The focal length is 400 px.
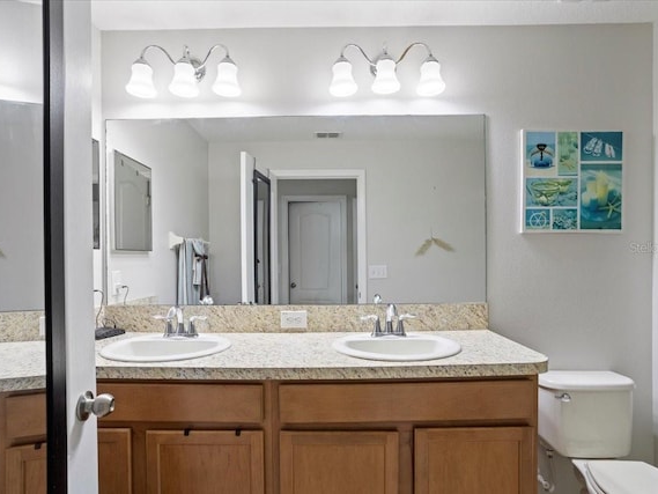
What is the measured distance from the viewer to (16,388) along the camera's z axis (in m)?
0.65

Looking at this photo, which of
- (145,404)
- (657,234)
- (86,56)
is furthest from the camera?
(657,234)

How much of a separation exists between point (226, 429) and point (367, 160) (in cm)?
135

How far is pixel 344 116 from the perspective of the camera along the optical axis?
1987 millimetres

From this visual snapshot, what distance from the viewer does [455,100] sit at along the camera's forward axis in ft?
6.56

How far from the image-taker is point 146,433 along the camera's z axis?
139cm

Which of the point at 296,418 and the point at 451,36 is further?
the point at 451,36

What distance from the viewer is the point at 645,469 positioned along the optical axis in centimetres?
158

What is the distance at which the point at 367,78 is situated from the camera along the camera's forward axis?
200 centimetres

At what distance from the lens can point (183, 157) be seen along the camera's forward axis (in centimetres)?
200

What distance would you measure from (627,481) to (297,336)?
1.37 m

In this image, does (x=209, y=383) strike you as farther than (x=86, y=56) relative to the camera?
Yes

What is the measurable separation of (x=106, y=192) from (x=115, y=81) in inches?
22.0

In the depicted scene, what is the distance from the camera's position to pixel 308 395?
4.55 ft

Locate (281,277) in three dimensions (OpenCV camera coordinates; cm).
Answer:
(-24, 15, 198)

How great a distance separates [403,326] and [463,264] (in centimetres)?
46

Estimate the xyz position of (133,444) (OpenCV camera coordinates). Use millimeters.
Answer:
(-689, 697, 1384)

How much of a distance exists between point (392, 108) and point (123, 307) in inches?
65.8

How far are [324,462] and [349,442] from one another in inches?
4.4

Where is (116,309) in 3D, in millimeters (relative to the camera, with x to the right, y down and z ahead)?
(-1061, 311, 1955)

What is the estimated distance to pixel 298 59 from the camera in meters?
2.00

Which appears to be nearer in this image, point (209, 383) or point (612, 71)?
point (209, 383)

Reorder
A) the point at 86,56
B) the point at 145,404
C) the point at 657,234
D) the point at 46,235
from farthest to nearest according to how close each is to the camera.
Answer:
the point at 657,234 > the point at 145,404 > the point at 86,56 > the point at 46,235
